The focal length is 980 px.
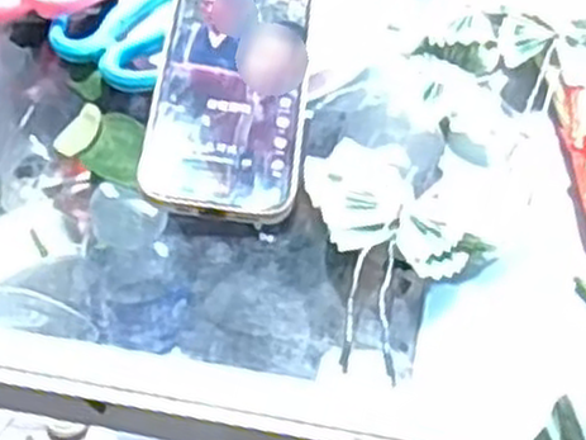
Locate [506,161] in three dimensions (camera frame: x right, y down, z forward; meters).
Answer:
(0.106, -0.029, 0.486)

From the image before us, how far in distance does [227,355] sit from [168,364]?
2.5 cm

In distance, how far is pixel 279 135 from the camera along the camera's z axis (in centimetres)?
47.4

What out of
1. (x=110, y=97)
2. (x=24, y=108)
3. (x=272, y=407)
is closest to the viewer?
(x=272, y=407)

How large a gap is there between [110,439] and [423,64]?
10.91 inches

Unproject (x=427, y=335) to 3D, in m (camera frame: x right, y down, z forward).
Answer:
(0.057, 0.049, 0.420)

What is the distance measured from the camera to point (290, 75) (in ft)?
1.594

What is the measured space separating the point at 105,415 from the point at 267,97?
172 millimetres

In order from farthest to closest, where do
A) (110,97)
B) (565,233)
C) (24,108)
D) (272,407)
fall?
(24,108) → (110,97) → (565,233) → (272,407)

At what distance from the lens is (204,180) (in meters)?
0.467

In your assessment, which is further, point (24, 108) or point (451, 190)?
point (24, 108)

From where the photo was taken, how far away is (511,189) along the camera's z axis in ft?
1.560

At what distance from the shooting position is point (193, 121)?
18.61 inches

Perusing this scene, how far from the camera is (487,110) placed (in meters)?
0.506

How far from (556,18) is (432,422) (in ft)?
0.737

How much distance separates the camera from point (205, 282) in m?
0.439

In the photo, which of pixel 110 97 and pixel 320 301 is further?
pixel 110 97

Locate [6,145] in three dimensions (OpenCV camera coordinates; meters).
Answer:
(-0.183, -0.048, 0.627)

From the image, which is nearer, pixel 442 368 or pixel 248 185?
pixel 442 368

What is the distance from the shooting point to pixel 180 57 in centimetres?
48.7

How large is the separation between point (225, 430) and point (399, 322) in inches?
3.40

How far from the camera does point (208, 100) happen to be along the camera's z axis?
47.8 centimetres

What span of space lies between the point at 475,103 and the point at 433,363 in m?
0.158
